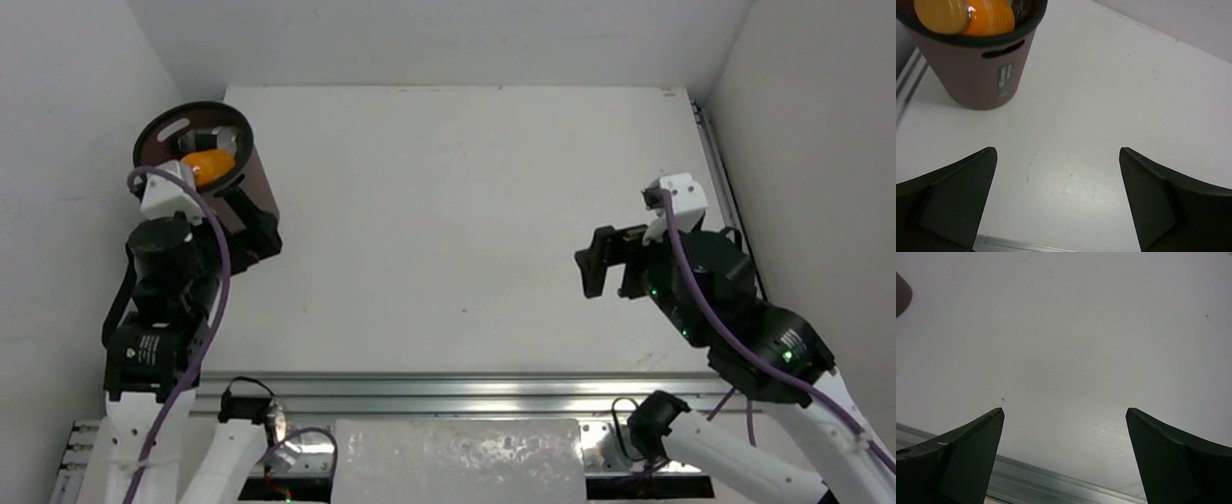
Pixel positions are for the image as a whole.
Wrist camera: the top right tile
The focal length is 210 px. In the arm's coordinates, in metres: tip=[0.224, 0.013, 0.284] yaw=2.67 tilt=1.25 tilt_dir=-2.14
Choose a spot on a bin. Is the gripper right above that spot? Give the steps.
Bin: at (970, 74)
Where the gripper would land: (1019, 185)
Gap right in the image ≈ -0.095 m
Gap up in the image ≈ 0.137 m
Image right, in the arm's axes = (cos(yaw), sin(yaw)) = (cos(2.67), sin(2.67)) = (-0.891, 0.454)
Image up, in the arm's axes = (-sin(yaw), cos(yaw)) = (-0.454, -0.891)
Move = gap right × image right + gap up × image up = -0.095 × (-0.891, 0.454) + 0.137 × (-0.454, -0.891) = (0.022, -0.165) m
Target = tip + move = (0.224, 0.013) + (0.022, -0.165) = (0.246, -0.152) m
Length of the move = √(0.022² + (-0.165)²) = 0.166 m
Lined up (within 0.02 m)? 0.166 ≥ 0.02, so no
